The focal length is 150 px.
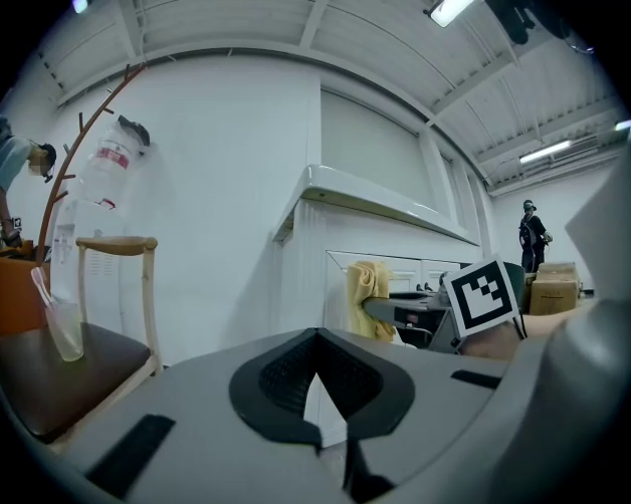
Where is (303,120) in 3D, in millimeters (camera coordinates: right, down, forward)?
(-81, -934, 878)

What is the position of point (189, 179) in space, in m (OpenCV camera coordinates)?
(-0.651, -0.378, 0.604)

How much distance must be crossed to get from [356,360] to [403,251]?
342 mm

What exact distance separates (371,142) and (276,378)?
1.791 m

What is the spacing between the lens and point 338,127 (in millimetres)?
1164

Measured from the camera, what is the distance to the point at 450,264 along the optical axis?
0.433 m

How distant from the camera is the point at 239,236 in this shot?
668mm

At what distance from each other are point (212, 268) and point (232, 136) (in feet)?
2.532

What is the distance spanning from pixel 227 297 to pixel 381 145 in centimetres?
187.2

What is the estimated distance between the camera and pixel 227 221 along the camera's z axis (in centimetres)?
65.6

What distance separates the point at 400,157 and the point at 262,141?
1499 mm

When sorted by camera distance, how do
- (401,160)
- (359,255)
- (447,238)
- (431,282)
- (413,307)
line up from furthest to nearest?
1. (401,160)
2. (447,238)
3. (431,282)
4. (359,255)
5. (413,307)

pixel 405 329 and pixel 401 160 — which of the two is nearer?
pixel 405 329

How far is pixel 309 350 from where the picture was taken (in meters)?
0.095

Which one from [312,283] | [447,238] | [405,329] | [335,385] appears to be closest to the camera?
[335,385]

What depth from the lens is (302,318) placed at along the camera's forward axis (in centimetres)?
23.9

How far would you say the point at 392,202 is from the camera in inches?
11.70

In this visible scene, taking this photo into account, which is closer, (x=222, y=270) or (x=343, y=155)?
(x=222, y=270)

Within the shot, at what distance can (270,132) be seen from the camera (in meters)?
0.785

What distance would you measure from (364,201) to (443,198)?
2.005 metres

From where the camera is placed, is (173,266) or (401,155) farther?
(401,155)

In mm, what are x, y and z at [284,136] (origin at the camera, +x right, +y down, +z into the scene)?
(-193, -737, 813)

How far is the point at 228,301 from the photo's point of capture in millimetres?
616
